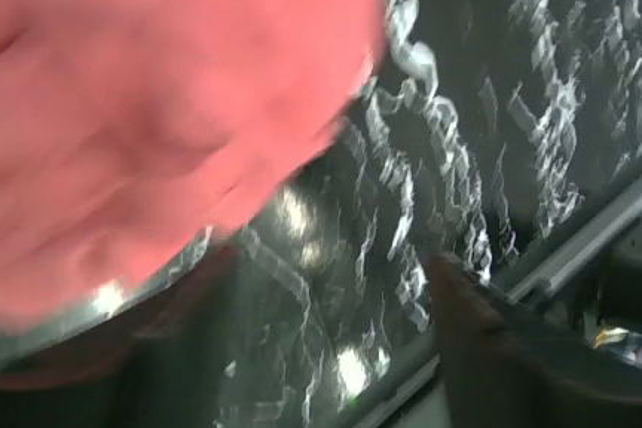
Would a 8.5 cm advance of the TCP along its approach vector fall short of the wrinkled cloth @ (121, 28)? Return a boolean. Answer: True
From the wrist camera view, is the wrinkled cloth on the gripper's left side? Return a boolean. Answer: True
